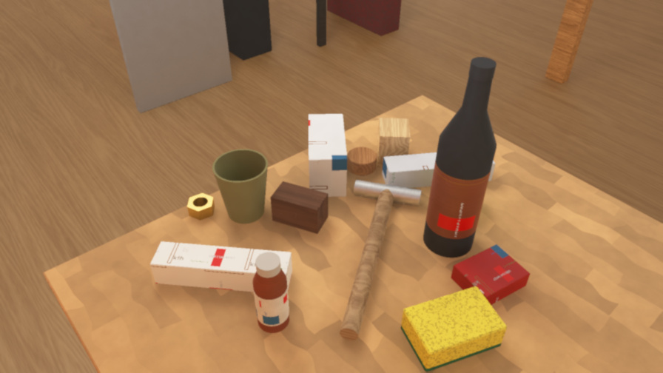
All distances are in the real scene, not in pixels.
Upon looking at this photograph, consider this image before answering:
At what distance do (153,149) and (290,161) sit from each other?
1531mm

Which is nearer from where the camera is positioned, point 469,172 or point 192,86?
point 469,172

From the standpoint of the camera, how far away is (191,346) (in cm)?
69.4

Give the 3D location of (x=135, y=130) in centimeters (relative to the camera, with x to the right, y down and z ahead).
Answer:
(-89.3, -25.4, 246.9)

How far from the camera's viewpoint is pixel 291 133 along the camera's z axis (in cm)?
246.0

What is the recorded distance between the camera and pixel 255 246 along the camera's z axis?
0.830 metres

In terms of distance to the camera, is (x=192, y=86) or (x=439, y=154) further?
(x=192, y=86)

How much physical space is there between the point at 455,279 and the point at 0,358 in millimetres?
1425

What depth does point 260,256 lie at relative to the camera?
0.659m

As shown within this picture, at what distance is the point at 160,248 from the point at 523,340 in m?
0.508

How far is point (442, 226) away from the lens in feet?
2.566

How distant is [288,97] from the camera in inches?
106.56

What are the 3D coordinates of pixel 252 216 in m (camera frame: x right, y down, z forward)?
(-0.125, 0.048, 0.862)

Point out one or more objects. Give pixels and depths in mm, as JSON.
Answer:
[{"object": "bottle", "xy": [462, 168], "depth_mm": 709}, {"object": "block", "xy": [392, 138], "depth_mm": 947}, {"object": "cup", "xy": [242, 193], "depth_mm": 817}]

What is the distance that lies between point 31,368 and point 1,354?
114 mm

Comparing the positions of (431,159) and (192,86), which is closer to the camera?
(431,159)

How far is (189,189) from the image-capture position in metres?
2.151

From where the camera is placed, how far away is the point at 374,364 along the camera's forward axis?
2.219 feet
